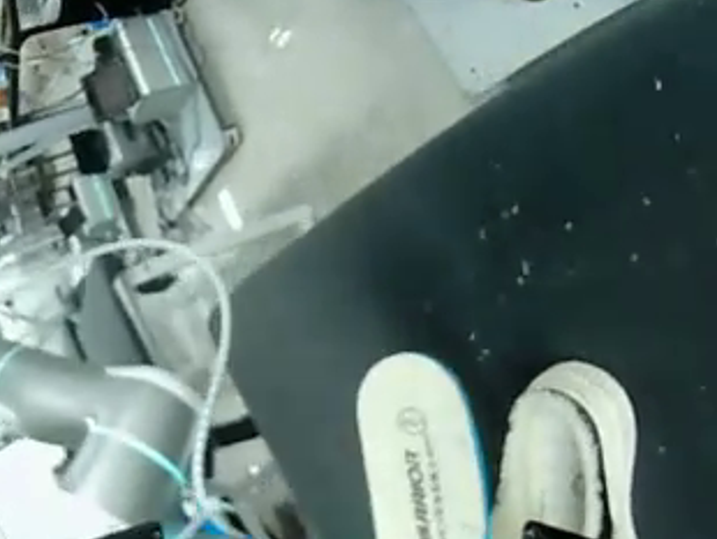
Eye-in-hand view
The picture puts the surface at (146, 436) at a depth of 36.6 cm.
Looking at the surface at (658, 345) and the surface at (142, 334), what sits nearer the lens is the surface at (658, 345).
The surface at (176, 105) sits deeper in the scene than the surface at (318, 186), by 27.4 cm.
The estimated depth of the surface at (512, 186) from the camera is 29.4 cm.
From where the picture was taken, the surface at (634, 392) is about 26.7 cm away.
